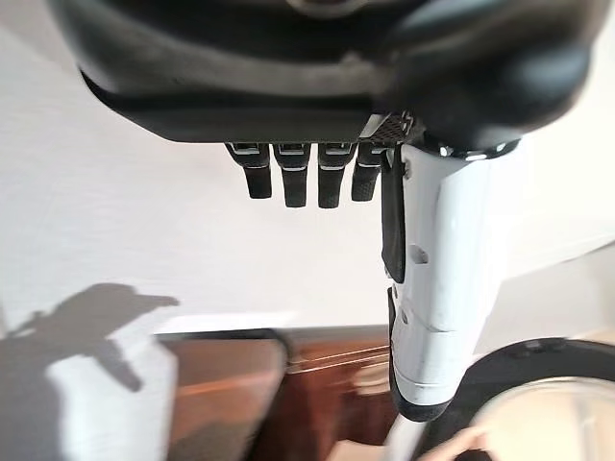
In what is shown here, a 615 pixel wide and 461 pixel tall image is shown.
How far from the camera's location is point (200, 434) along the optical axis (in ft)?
1.455

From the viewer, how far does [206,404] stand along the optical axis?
46.3 cm

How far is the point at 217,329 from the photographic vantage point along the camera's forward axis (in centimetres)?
51.9

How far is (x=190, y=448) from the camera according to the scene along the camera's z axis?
0.431m
